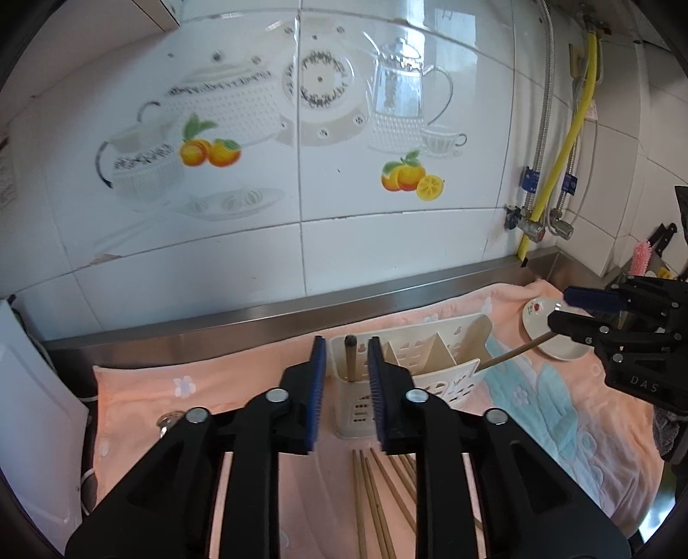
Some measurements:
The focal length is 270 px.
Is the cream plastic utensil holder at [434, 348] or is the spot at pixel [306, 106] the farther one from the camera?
cream plastic utensil holder at [434, 348]
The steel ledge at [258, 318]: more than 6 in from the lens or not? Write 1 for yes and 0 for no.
1
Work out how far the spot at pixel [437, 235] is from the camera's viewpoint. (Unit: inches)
15.0
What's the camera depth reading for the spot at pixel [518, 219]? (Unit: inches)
15.9
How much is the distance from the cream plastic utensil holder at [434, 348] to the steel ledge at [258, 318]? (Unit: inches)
8.7
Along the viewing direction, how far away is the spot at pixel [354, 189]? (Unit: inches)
11.7
